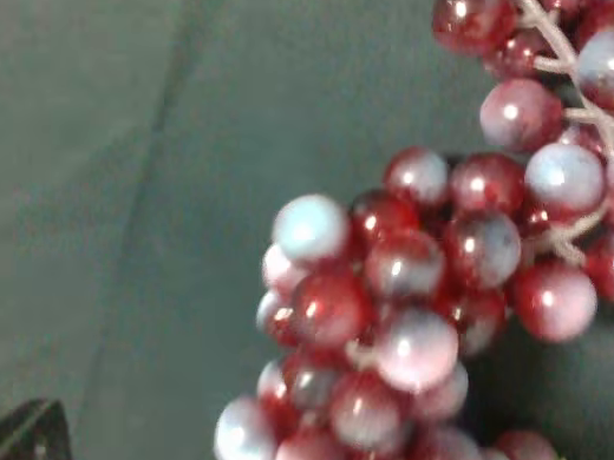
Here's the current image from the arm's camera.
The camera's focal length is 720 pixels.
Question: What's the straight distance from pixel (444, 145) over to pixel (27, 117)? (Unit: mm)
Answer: approx. 140 mm

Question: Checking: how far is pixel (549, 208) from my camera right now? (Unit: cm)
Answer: approx. 17.8 cm

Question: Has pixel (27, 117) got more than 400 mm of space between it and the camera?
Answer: no

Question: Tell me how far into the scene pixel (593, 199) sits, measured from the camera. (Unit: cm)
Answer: approx. 17.4 cm

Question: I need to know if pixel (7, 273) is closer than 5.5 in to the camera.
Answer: no

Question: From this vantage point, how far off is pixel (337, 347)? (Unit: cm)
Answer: approx. 17.4 cm

